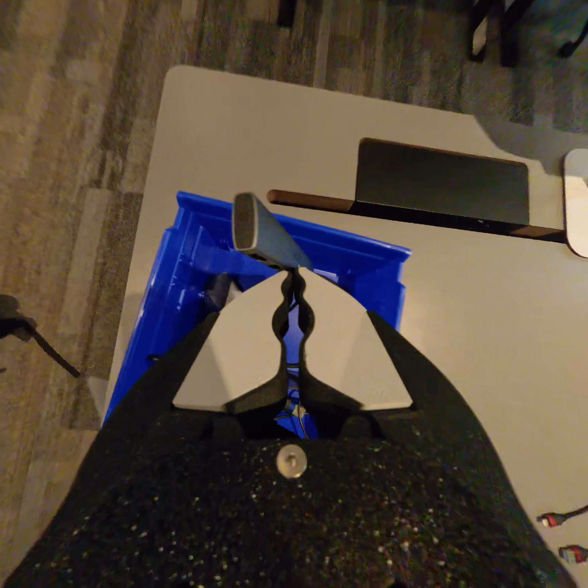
z offset pixel (89,133) from pixel (441,255):
30.7 inches.
distance from camera to pixel (21,290):
40.0 inches.
distance between pixel (122,107) and pixel (441,255):
59.7 inches.
